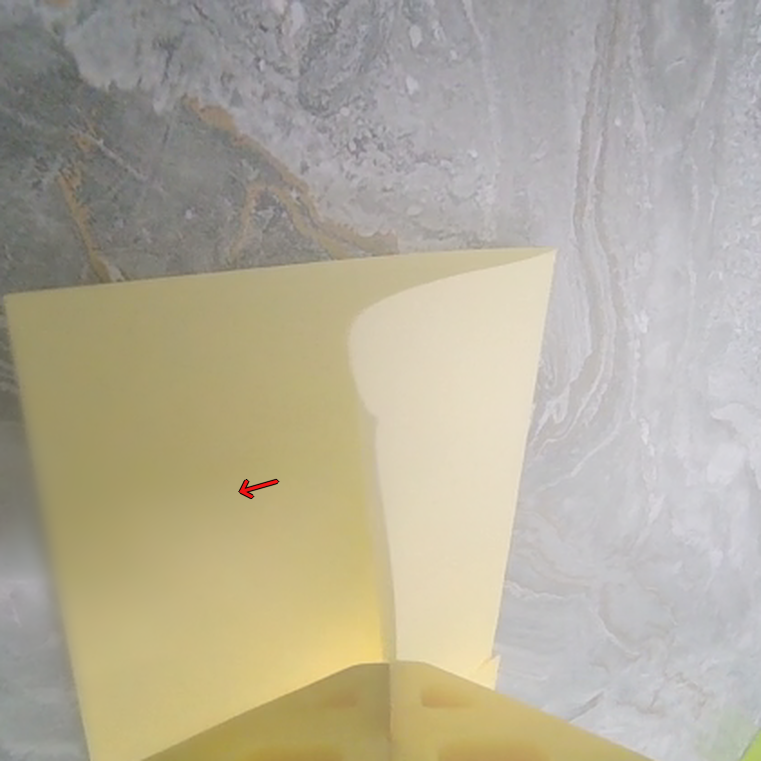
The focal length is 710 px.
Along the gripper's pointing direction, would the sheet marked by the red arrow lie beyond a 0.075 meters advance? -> no
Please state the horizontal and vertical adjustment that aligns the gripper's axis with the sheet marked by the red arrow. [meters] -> 0.023 meters to the left and 0.014 meters up
